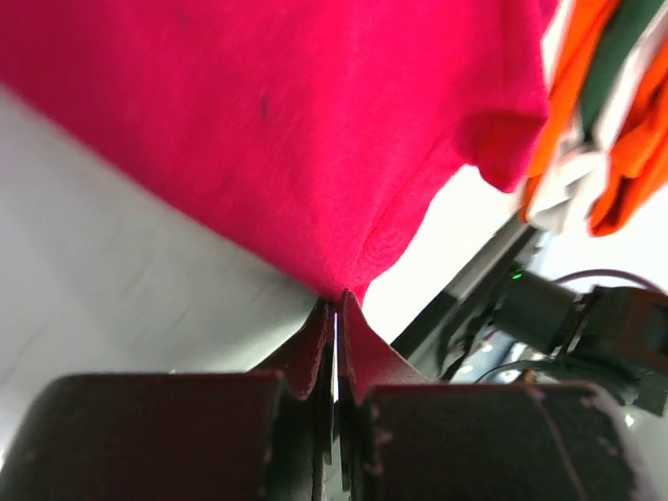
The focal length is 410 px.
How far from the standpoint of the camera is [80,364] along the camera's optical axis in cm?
8.4

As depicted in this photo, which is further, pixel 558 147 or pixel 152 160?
pixel 558 147

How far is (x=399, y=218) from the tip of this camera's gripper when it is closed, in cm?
4.0

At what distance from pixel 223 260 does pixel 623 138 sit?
266 mm

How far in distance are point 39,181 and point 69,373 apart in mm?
41

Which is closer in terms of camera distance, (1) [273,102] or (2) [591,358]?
(1) [273,102]

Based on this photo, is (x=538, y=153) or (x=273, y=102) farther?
(x=538, y=153)

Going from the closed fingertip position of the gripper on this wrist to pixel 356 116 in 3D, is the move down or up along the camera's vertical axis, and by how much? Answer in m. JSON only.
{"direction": "up", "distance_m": 0.058}

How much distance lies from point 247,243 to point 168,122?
3.7 centimetres

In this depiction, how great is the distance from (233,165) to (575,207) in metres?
0.273

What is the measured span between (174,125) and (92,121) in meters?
0.016

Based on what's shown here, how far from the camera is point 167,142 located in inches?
3.15

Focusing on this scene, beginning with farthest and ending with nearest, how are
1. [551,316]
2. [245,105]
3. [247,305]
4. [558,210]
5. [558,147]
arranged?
1. [551,316]
2. [558,210]
3. [558,147]
4. [247,305]
5. [245,105]

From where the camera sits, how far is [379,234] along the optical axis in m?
0.153

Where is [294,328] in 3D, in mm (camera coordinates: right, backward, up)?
(-16, -144, -27)

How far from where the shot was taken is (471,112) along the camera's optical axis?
15.7 centimetres

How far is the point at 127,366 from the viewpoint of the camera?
93 mm

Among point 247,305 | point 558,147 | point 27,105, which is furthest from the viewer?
point 558,147

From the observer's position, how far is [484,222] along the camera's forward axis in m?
0.279

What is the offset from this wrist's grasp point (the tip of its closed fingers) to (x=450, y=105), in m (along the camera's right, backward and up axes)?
(0.043, -0.002, 0.073)

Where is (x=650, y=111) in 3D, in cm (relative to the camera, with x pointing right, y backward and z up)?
(18.7, -24.4, 8.5)

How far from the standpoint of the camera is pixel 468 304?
12.60 inches

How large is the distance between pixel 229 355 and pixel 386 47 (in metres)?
0.101

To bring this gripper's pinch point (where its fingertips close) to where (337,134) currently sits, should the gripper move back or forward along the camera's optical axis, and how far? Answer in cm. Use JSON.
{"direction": "back", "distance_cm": 3.3}

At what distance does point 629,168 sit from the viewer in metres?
0.256

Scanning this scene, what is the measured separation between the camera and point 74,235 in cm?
7.1

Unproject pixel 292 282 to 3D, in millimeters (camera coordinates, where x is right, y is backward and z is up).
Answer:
(-15, -131, -10)
